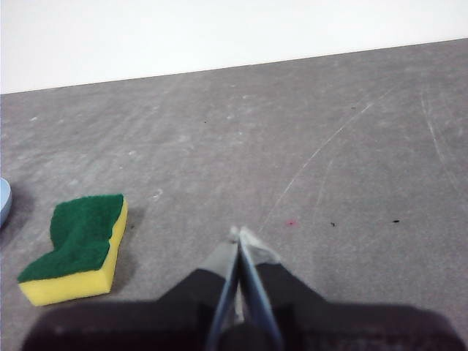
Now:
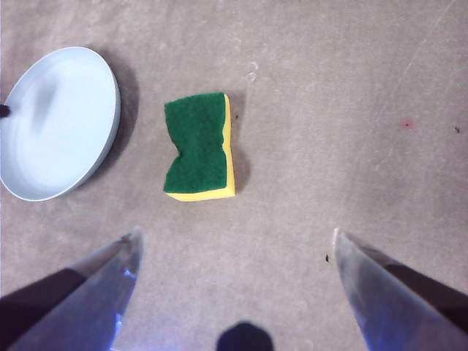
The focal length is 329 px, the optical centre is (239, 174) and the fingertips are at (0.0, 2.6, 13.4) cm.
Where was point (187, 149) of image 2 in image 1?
[66, 240]
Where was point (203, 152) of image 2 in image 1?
[84, 238]
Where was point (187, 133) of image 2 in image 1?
[72, 224]
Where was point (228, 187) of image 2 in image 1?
[103, 271]
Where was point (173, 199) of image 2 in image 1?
[27, 301]
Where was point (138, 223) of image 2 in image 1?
out of view
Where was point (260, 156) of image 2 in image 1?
[149, 257]
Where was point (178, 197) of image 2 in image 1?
[35, 292]
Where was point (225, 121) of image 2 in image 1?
[119, 219]
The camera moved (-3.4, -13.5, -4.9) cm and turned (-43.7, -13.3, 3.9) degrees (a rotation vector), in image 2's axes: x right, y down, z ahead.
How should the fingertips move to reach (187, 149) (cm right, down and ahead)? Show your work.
In image 1: (66, 240)
Lens distortion: small
Corrected for the turn = (66, 240) rotated by (43.7, 13.3, -3.9) degrees = (136, -18)
Disparity in y = -18 - 149 = -167 px
Pixels from centre = -18 - 174 = -192 px
Depth = (focal length * move down - pixels from centre * move ahead) / disparity = (329 * (-13.5) - (-192) * (-4.9)) / (-167) = (-4441.5 - 940.8) / (-167) = -5382.3 / (-167) = 32.2 cm
Right of the camera = (x - centre x) * depth / focal length = (187 - 239) * 32.2 / 329 = -5.1 cm
Down from the camera = (y - centre y) * depth / focal length = (149 - 174) * 32.2 / 329 = -2.4 cm
From the fingertips = (right, down, depth) - fingertips = (-5.1, -2.4, 32.2) - (0.0, 2.6, 13.4) = (-5.1, -5.0, 18.8) cm
Is that point where the fingertips would close? no
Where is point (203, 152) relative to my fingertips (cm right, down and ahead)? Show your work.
In image 1: (84, 238)
Lens distortion: small
Corrected for the turn = (84, 238) rotated by (43.7, 13.3, -3.9) degrees = (153, -23)
Disparity in y = -23 - 152 = -175 px
Pixels from centre = -23 - 174 = -197 px
Depth = (focal length * move down - pixels from centre * move ahead) / disparity = (329 * (-13.5) - (-197) * (-4.9)) / (-175) = (-4441.5 - 965.3) / (-175) = -5406.8 / (-175) = 30.9 cm
Right of the camera = (x - centre x) * depth / focal length = (203 - 239) * 30.9 / 329 = -3.4 cm
Down from the camera = (y - centre y) * depth / focal length = (152 - 174) * 30.9 / 329 = -2.1 cm
From the fingertips = (right, down, depth) - fingertips = (-3.4, -2.1, 30.9) - (0.0, 2.6, 13.4) = (-3.4, -4.7, 17.5) cm
Is that point where the fingertips would close? no
